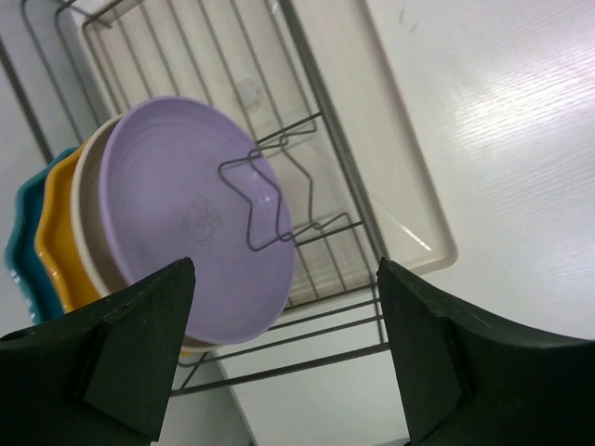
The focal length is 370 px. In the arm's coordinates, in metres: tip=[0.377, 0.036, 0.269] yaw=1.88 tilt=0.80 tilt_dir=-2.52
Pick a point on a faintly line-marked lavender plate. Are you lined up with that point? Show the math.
Faintly line-marked lavender plate: pixel (168, 206)
Where the gripper would land if lowered vertically: (360, 215)
Error right in the picture ≈ -0.122 m
Error up in the picture ≈ 0.017 m
Picture right, in the arm's axes = (cos(yaw), sin(yaw)) = (cos(1.88), sin(1.88)) = (-0.304, 0.953)
Picture up, in the arm's axes = (-sin(yaw), cos(yaw)) = (-0.953, -0.304)
Move = error right × picture right + error up × picture up = -0.122 × (-0.304, 0.953) + 0.017 × (-0.953, -0.304) = (0.021, -0.121) m
Goal = tip + move = (0.377, 0.036) + (0.021, -0.121) = (0.398, -0.085) m
Length of the move = √(0.021² + (-0.121)²) = 0.123 m
Lined up (within 0.02 m)? 0.123 ≥ 0.02, so no
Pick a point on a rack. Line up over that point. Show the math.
Rack: pixel (238, 56)
Where the gripper would land if lowered vertically: (360, 215)
Error right in the picture ≈ -0.128 m
Error up in the picture ≈ 0.164 m
Picture right, in the arm's axes = (cos(yaw), sin(yaw)) = (cos(1.88), sin(1.88)) = (-0.304, 0.953)
Picture up, in the arm's axes = (-sin(yaw), cos(yaw)) = (-0.953, -0.304)
Move = error right × picture right + error up × picture up = -0.128 × (-0.304, 0.953) + 0.164 × (-0.953, -0.304) = (-0.117, -0.172) m
Goal = tip + move = (0.377, 0.036) + (-0.117, -0.172) = (0.260, -0.136) m
Length of the move = √((-0.117)² + (-0.172)²) = 0.208 m
Lined up before the move (within 0.02 m)? 0.208 ≥ 0.02, so no
